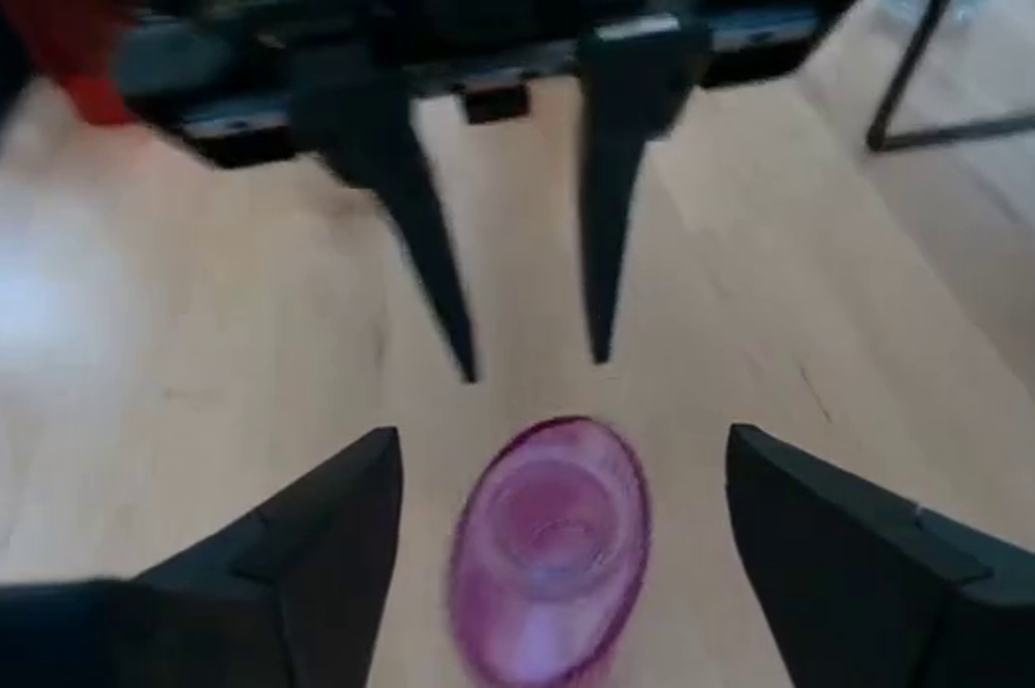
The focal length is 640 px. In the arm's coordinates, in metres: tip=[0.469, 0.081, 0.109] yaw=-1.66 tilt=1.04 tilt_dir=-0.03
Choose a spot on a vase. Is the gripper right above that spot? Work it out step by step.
Vase: pixel (547, 541)
Where the gripper would land: (563, 567)
Gap right in the image ≈ -0.003 m
Gap up in the image ≈ 0.006 m
Image right, in the arm's axes = (cos(yaw), sin(yaw)) = (cos(-1.66), sin(-1.66)) = (-0.089, -0.996)
Image up, in the arm's axes = (-sin(yaw), cos(yaw)) = (0.996, -0.089)
Move = gap right · image right + gap up · image up = -0.003 · (-0.089, -0.996) + 0.006 · (0.996, -0.089) = (0.006, 0.002) m
Goal = tip + move = (0.469, 0.081) + (0.006, 0.002) = (0.475, 0.083) m
Length of the move = √(0.006² + 0.002²) = 0.006 m
Lined up (within 0.02 m)? 0.006 < 0.02, so yes
